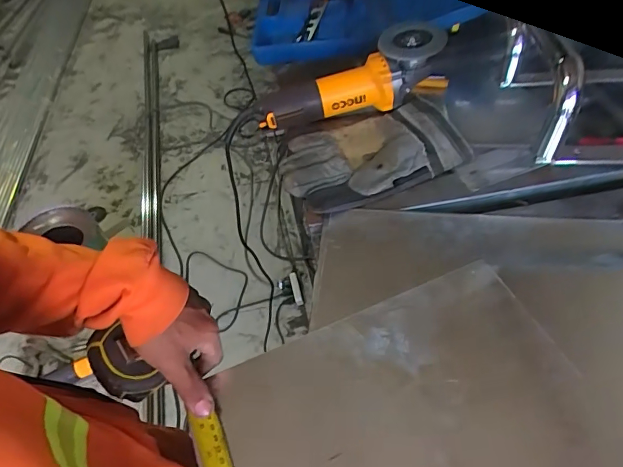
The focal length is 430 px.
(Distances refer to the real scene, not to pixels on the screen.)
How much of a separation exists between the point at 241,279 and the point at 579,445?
4.218 feet

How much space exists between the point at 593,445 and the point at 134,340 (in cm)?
39.9

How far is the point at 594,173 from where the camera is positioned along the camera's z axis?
55.7 centimetres

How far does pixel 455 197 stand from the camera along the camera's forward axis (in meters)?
0.554

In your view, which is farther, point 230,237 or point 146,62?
point 146,62

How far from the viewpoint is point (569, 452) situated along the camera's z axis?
362 mm

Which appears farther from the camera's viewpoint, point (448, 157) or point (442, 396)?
point (448, 157)

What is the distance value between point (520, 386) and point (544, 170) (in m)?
0.298

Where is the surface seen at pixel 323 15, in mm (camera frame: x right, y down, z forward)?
(23, -431, 847)

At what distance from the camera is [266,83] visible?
2.207 meters

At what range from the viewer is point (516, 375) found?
0.402 metres

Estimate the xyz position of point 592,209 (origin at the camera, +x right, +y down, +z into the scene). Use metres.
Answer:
(0.336, -0.029, 0.513)

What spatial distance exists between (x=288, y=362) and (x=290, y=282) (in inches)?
42.13

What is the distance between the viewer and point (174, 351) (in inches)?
14.60

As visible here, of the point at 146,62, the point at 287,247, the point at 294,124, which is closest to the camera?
the point at 294,124

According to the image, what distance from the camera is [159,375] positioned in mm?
379

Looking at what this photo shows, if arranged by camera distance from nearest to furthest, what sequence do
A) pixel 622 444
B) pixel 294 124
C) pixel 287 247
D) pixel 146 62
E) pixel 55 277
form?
pixel 55 277, pixel 622 444, pixel 294 124, pixel 287 247, pixel 146 62

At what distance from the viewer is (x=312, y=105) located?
635 mm

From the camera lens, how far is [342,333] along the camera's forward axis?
0.441 m

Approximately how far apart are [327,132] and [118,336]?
0.402 metres

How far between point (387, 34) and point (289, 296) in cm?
99.6

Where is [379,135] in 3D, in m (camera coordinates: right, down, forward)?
(0.099, -0.143, 0.622)

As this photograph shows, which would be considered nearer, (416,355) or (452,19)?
(416,355)
